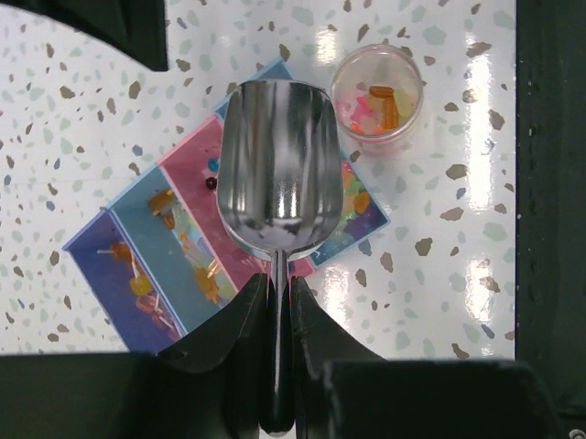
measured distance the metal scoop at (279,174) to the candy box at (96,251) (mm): 342
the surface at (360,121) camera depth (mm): 340
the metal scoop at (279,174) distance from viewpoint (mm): 148
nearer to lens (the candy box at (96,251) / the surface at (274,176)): surface at (274,176)
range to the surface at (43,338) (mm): 495
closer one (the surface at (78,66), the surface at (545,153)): surface at (545,153)
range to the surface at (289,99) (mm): 146
